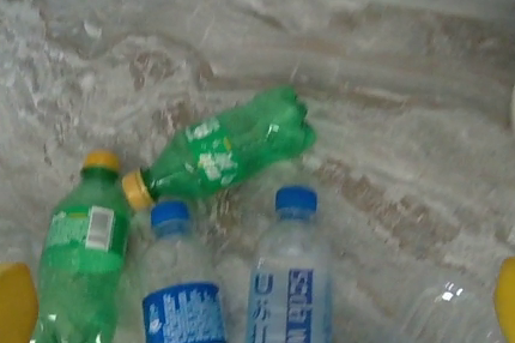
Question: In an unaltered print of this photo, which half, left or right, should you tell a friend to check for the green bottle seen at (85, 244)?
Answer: left

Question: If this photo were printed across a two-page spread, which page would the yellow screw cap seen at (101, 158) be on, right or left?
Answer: left

